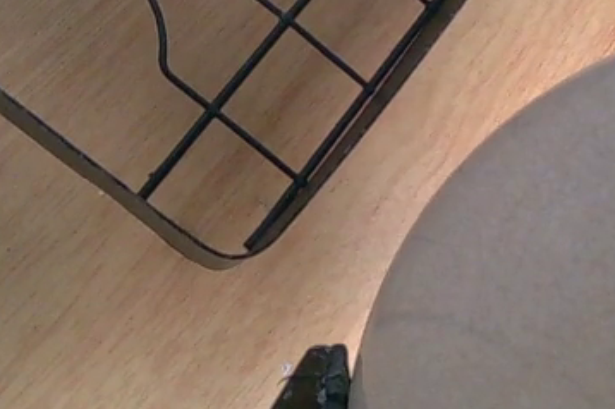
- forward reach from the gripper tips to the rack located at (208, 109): 12 centimetres
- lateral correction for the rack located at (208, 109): left: 6 centimetres
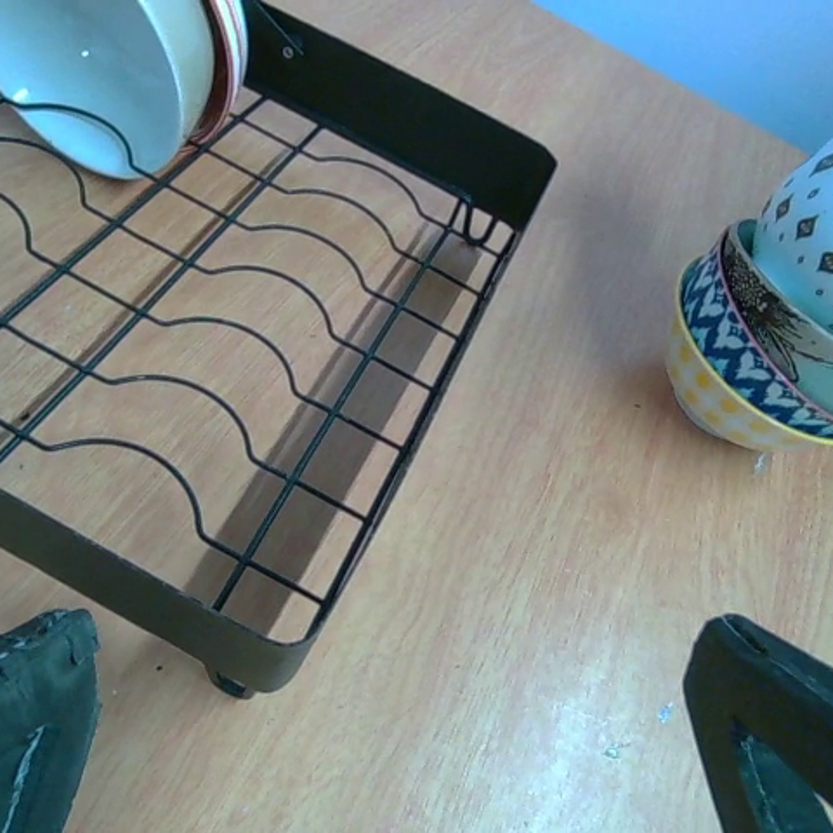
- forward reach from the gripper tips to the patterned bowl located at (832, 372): 19 centimetres
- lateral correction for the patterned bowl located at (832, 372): right: 18 centimetres
